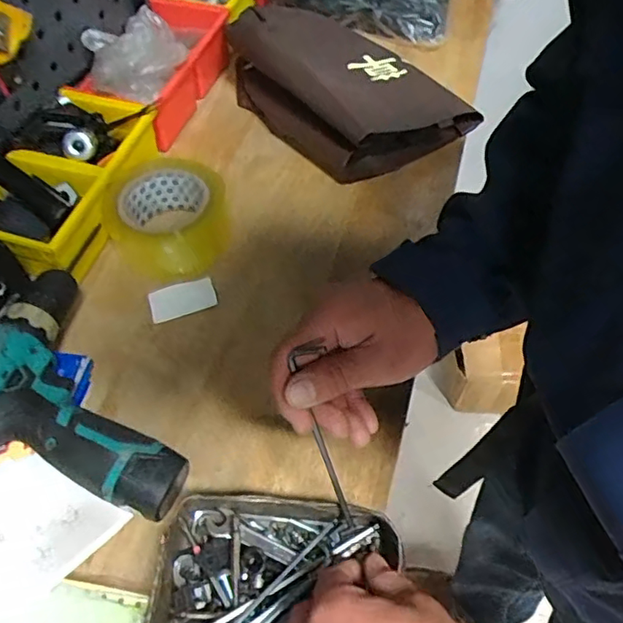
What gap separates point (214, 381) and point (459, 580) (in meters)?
0.739

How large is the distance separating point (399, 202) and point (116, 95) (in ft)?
1.086

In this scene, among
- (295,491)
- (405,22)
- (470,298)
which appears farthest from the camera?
(405,22)

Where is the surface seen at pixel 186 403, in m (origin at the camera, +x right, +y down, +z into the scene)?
(-0.109, 0.080, 0.484)

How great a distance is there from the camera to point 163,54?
587 mm

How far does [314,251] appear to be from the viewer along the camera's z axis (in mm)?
581

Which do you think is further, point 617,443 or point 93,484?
point 93,484

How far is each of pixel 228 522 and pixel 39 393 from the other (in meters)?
0.178

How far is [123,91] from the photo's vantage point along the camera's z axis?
601 mm

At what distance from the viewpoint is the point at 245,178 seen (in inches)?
24.67

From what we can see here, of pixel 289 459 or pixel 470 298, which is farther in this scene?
pixel 289 459

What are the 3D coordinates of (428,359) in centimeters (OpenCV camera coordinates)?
(7.5, 3.1, 35.7)

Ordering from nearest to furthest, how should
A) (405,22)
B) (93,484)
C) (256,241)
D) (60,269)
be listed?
(93,484) → (60,269) → (256,241) → (405,22)

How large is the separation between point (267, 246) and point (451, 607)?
0.876m

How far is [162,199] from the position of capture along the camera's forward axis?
23.18 inches

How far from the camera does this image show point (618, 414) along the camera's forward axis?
227 millimetres

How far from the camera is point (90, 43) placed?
640mm

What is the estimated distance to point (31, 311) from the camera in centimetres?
45.9

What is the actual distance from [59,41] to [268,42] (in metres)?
0.238

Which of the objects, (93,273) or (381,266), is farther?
(93,273)

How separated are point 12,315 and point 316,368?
10.72 inches

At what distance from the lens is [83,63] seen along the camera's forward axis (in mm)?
665

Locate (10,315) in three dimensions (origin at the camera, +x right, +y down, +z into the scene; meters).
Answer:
(-0.247, 0.003, 0.455)
